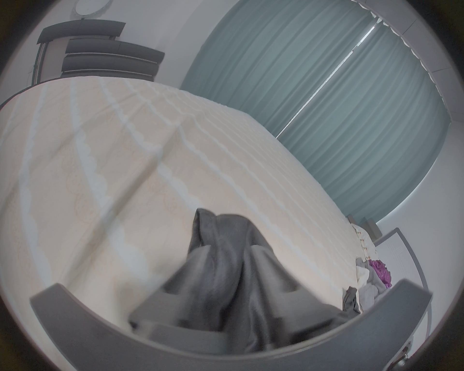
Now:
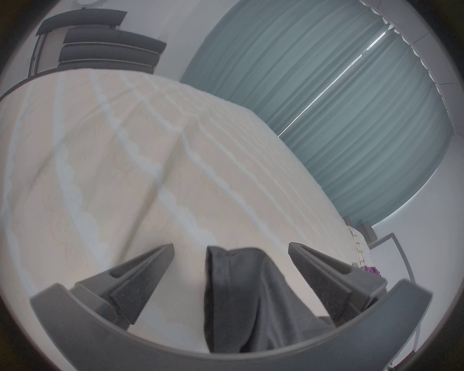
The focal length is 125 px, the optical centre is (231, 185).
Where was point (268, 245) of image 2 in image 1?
[256, 219]
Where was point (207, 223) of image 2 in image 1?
[197, 192]
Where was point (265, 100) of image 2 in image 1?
[262, 102]
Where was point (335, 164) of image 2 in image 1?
[335, 161]
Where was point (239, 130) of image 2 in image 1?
[234, 128]
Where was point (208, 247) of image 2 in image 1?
[197, 209]
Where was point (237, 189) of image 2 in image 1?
[227, 171]
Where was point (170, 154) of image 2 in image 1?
[168, 141]
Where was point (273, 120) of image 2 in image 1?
[271, 122]
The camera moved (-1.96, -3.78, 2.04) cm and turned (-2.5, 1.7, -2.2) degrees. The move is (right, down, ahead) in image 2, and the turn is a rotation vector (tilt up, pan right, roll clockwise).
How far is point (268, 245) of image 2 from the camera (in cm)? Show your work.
In image 1: (256, 219)
Lens distortion: too large to triangulate
Estimated depth ≈ 15.3 cm
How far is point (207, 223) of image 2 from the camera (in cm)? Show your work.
In image 1: (197, 192)
Lens distortion: small
With the camera's turn undone = (197, 192) rotated by (2.5, -1.7, 2.2) degrees = (193, 185)
Disparity in y = 185 - 223 = -38 px
Pixels from centre = 185 - 185 = 0 px
Depth = (focal length * move down - pixels from centre * move ahead) / disparity = (125 * (-3.78) - 0 * 2.04) / (-38) = (-472.5 - 0) / (-38) = -472.5 / (-38) = 12.4 cm
